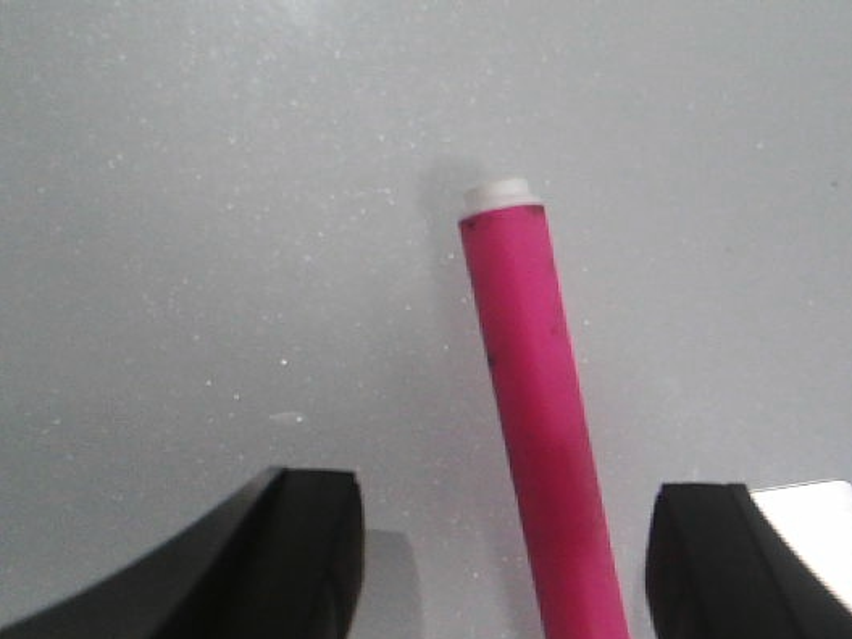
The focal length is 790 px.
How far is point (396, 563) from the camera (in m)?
0.148
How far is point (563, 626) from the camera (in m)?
0.138
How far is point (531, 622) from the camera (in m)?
0.151
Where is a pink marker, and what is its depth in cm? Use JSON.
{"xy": [505, 234], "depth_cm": 13.0}
